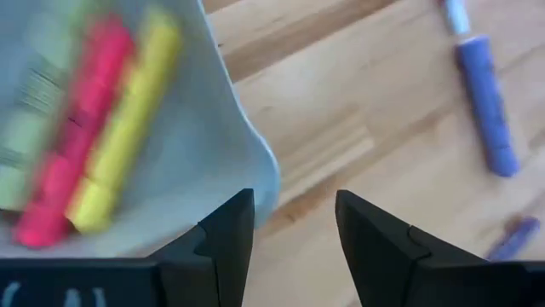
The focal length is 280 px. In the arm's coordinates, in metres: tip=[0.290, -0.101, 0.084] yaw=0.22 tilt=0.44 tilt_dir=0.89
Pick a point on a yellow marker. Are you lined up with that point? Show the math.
Yellow marker: at (123, 135)
Going straight down, the gripper lands at: (249, 175)
Gap right in the picture: about -0.072 m
Gap up in the picture: about 0.027 m
Picture right, in the arm's axes = (cos(yaw), sin(yaw)) = (cos(0.22), sin(0.22)) = (0.976, 0.218)
Picture up, in the arm's axes = (-sin(yaw), cos(yaw)) = (-0.218, 0.976)
Move = gap right * picture right + gap up * picture up = -0.072 * (0.976, 0.218) + 0.027 * (-0.218, 0.976) = (-0.076, 0.011) m
Goal = tip + move = (0.290, -0.101) + (-0.076, 0.011) = (0.214, -0.090) m
Length of the move = sqrt((-0.076)^2 + 0.011^2) = 0.077 m
Lined up (within 0.02 m)? 0.077 >= 0.02, so no
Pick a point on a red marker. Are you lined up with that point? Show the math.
Red marker: at (43, 227)
Going straight down, the gripper lands at: (249, 175)
Gap right in the picture: about -0.112 m
Gap up in the picture: about -0.020 m
Picture right, in the arm's axes = (cos(yaw), sin(yaw)) = (cos(0.22), sin(0.22)) = (0.976, 0.218)
Picture up, in the arm's axes = (-sin(yaw), cos(yaw)) = (-0.218, 0.976)
Move = gap right * picture right + gap up * picture up = -0.112 * (0.976, 0.218) + (-0.020) * (-0.218, 0.976) = (-0.105, -0.044) m
Goal = tip + move = (0.290, -0.101) + (-0.105, -0.044) = (0.185, -0.145) m
Length of the move = sqrt((-0.105)^2 + (-0.044)^2) = 0.114 m
Lined up (within 0.02 m)? 0.114 >= 0.02, so no
